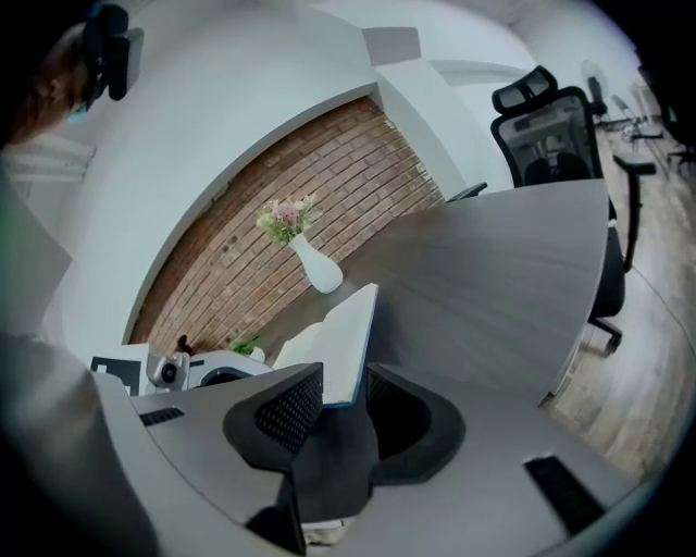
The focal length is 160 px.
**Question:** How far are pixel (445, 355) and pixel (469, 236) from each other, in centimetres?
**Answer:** 22.2 centimetres

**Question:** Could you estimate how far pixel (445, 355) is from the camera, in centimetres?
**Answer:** 13.0 centimetres

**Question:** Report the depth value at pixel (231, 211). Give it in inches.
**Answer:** 26.3 inches

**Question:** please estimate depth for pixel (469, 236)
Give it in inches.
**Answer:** 9.5 inches

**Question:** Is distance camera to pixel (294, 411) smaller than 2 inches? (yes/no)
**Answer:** no

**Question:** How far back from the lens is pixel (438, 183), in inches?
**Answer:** 30.0 inches

